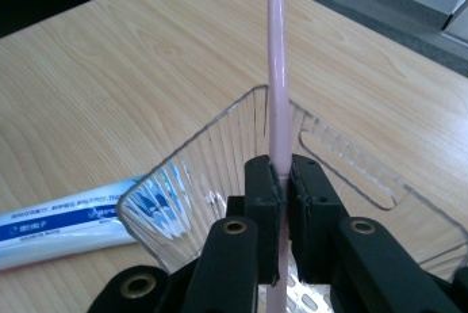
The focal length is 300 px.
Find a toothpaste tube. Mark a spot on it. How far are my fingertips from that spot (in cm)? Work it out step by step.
Where the fingertips would meet: at (277, 179), depth ≈ 11.2 cm
Toothpaste tube: at (72, 225), depth ≈ 20.0 cm
Forward = object depth − fingertip depth = 20.0 − 11.2 = 8.8 cm
Right of the fingertips ≈ -13.3 cm
Down from the fingertips ≈ 3.7 cm
Straight-line distance = √(forward² + right² + down²) = √(8.8² + (-13.3)² + 3.7²) = 16.4 cm
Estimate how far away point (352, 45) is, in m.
0.342
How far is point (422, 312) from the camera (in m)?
0.048
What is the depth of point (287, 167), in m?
0.093
